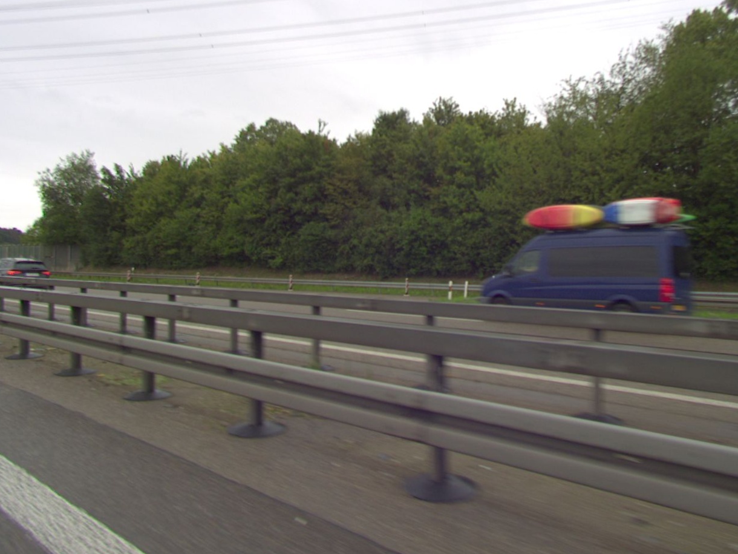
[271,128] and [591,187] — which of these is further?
[271,128]

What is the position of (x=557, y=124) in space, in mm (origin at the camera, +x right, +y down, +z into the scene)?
(11651, -9136, 36222)

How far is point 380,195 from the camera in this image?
47320 millimetres

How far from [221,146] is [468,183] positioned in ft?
127

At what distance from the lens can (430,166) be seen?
150ft

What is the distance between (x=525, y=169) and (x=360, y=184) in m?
15.2

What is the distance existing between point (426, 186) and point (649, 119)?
17.7 meters

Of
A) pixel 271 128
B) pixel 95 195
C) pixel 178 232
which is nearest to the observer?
pixel 178 232

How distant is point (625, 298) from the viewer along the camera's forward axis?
14.8m

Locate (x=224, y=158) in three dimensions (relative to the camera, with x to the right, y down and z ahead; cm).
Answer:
(-1513, -1210, 6385)

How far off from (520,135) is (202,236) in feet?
98.7

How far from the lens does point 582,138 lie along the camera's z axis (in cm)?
3689

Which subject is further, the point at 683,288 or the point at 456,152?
the point at 456,152

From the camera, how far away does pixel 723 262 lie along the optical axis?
13255 millimetres

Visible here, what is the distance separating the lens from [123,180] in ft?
221

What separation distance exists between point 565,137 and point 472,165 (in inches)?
268

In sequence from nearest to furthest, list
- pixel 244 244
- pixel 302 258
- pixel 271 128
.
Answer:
pixel 302 258
pixel 244 244
pixel 271 128

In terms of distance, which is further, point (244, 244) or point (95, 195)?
point (95, 195)

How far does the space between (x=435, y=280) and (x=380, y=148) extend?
600 inches

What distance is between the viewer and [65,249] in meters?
75.0

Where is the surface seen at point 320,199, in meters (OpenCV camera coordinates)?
(-3.94, -6.23, 50.10)

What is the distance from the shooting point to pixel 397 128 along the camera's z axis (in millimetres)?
52936

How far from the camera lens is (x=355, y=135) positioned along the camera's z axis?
56681mm
